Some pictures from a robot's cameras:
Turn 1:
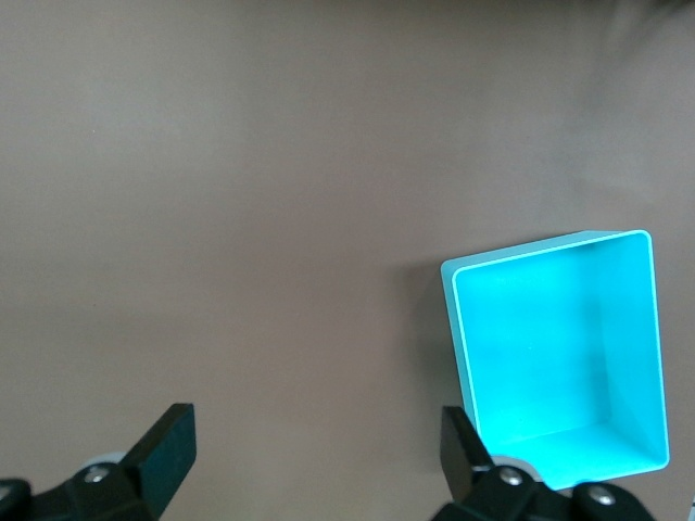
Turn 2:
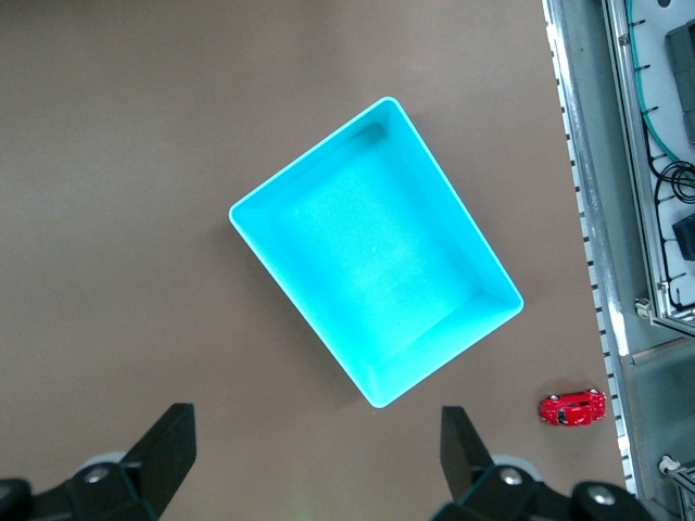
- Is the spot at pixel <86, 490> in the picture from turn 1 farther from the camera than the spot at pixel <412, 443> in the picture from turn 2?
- No.
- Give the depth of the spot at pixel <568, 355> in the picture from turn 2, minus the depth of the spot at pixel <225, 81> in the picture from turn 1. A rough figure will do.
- 14 centimetres.
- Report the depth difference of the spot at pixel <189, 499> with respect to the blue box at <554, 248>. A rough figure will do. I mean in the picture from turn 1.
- 14 centimetres.
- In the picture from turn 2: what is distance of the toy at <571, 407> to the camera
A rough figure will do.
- 66 centimetres.
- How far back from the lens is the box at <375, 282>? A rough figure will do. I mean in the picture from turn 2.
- 62 centimetres.
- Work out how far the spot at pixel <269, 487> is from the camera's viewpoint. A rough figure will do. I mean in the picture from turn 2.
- 67 centimetres.
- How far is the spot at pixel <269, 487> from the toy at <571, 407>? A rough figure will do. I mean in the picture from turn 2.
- 50 centimetres.
